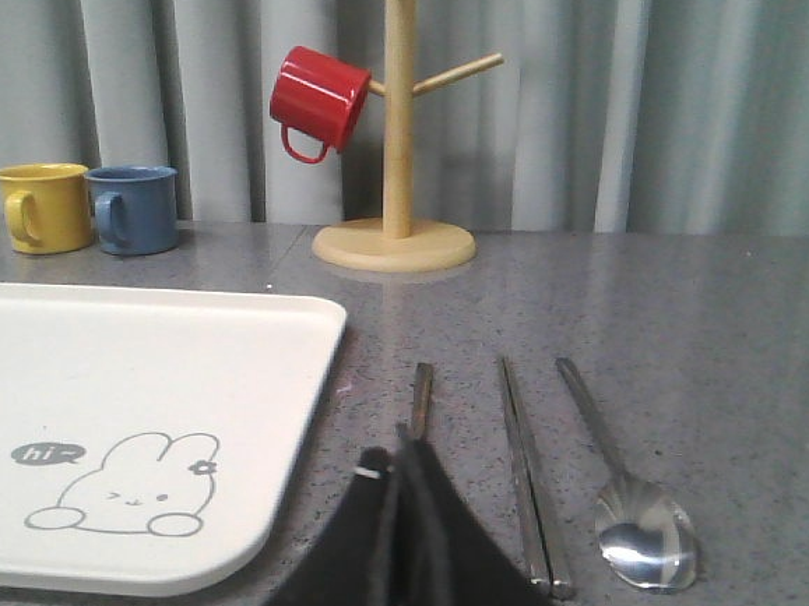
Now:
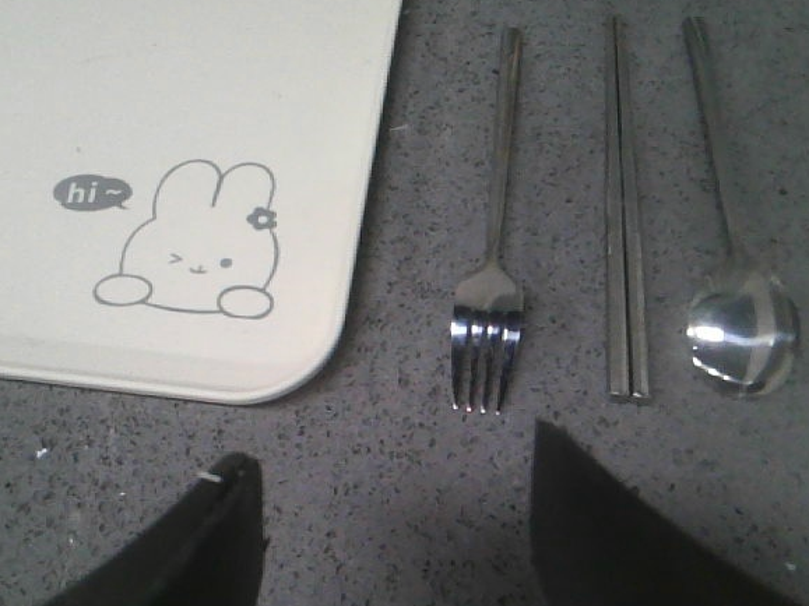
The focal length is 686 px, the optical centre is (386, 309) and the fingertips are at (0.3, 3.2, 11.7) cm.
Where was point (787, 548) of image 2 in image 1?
out of view
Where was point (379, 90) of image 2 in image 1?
[316, 390]
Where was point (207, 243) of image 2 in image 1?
[147, 485]
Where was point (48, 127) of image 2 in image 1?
[21, 414]
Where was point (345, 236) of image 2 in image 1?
[277, 476]
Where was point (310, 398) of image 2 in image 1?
[228, 602]
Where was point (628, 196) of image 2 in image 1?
[527, 448]
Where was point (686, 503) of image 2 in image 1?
out of view
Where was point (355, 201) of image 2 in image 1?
[289, 453]
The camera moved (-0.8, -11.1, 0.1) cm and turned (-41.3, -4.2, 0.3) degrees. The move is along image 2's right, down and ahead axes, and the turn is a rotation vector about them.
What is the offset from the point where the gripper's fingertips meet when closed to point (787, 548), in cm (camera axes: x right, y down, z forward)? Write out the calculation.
Match in image 1: out of view, so can't triangulate
Depth ≈ 21.0 cm
Right of the camera ≈ 12.1 cm
Down from the camera ≈ 7.2 cm
From the fingertips = (right, down, depth) − fingertips = (12.1, 7.2, 21.0) − (0.3, 3.2, 11.7) = (11.8, 4.0, 9.3) cm
If I closed now, would that point be between the fingertips? no
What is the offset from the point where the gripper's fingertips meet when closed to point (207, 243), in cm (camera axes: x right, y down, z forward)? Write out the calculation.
Match in image 1: (147, 485)
Lens distortion: small
With the camera's turn undone = (147, 485) rotated by (41.3, 4.2, -0.3) degrees = (186, -36)
Shift in y = -36 − 243 = -279 px
Pixels from centre = -36 − 309 = -345 px
Depth = (focal length × move down − pixels from centre × move ahead) ÷ shift = (686 × (-11.1) − (-345) × 0.1) ÷ (-279) = (-7614.6 − (-34.5)) ÷ (-279) = -7580.1 ÷ (-279) = 27.2 cm
Right of the camera = (x − centre x) × depth ÷ focal length = (207 − 386) × 27.2 ÷ 686 = -7.1 cm
Down from the camera = (y − centre y) × depth ÷ focal length = (243 − 309) × 27.2 ÷ 686 = -2.6 cm
From the fingertips = (right, down, depth) − fingertips = (-7.1, -2.6, 27.2) − (0.3, 3.2, 11.7) = (-7.4, -5.8, 15.5) cm
If I closed now, would that point be between the fingertips? no
